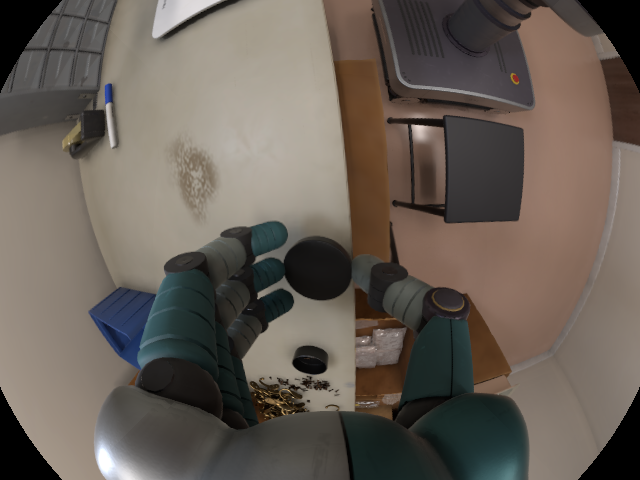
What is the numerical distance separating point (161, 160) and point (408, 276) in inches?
13.16

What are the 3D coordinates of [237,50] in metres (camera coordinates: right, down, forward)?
(-0.095, -0.219, 0.163)

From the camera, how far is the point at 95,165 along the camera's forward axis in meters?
0.246

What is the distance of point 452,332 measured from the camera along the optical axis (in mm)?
91

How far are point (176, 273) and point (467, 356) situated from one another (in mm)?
157

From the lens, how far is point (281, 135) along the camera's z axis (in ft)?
0.660

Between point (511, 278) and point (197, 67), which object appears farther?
point (511, 278)

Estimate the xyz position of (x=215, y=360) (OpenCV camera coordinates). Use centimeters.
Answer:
(-4.0, 4.6, 6.5)

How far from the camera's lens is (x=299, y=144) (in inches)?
7.99

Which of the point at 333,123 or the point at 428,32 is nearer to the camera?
the point at 333,123

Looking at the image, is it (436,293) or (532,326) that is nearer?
(436,293)

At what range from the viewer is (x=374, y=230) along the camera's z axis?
48.7 centimetres

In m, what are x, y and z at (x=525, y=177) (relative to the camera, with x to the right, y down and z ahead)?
(1.141, -0.347, 0.745)

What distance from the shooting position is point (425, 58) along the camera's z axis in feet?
1.487

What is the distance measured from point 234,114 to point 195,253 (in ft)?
0.558

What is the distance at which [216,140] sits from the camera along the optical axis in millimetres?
210

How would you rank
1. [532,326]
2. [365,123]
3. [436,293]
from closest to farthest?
[436,293]
[365,123]
[532,326]

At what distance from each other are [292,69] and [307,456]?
0.856 ft

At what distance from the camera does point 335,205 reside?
22.4 cm

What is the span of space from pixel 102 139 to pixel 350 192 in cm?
55.6

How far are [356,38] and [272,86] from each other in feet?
3.005

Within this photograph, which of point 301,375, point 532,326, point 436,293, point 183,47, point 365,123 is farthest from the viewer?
point 532,326

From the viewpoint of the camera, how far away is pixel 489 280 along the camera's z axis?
3.325 ft
